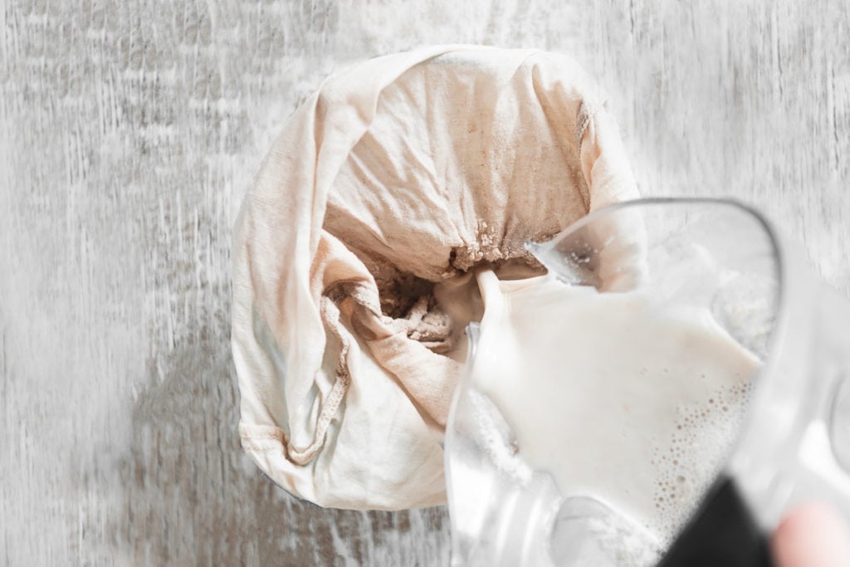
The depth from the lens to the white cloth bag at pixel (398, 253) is 50.8 cm.
